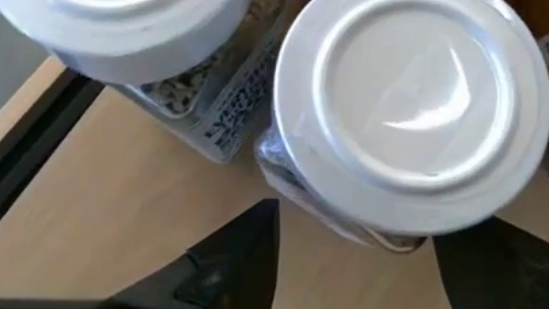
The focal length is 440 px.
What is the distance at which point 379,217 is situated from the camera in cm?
6.3

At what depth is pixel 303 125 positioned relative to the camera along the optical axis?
6.4cm

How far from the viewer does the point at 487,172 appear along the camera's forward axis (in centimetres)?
6.2

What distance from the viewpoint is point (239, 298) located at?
73 mm

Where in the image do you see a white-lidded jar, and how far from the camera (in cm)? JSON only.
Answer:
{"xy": [411, 97], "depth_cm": 6.5}

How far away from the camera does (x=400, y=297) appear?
6.53 inches

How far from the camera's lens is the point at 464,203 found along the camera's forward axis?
0.06 m

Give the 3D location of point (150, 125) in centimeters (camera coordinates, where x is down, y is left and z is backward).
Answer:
(-1.1, 4.8, -17.6)

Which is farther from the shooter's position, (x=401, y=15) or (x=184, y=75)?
(x=184, y=75)

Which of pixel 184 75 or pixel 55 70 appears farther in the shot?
pixel 55 70

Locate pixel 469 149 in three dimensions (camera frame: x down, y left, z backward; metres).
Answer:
(-0.001, -0.029, -0.063)

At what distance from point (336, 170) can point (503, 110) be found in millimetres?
26

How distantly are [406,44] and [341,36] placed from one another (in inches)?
0.40

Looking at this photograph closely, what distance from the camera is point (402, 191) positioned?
0.204 ft

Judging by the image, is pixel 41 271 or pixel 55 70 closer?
pixel 41 271

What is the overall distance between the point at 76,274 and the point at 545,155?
188 millimetres

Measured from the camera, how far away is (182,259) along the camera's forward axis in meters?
0.07

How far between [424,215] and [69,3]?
60mm
